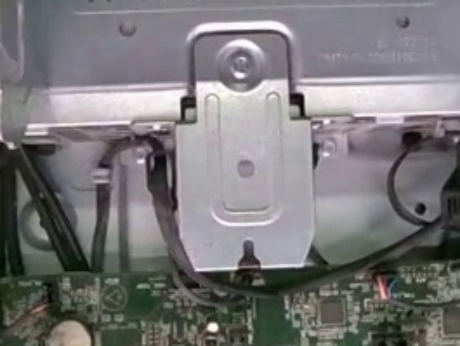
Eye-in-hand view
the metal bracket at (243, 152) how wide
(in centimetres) About 4.8 cm
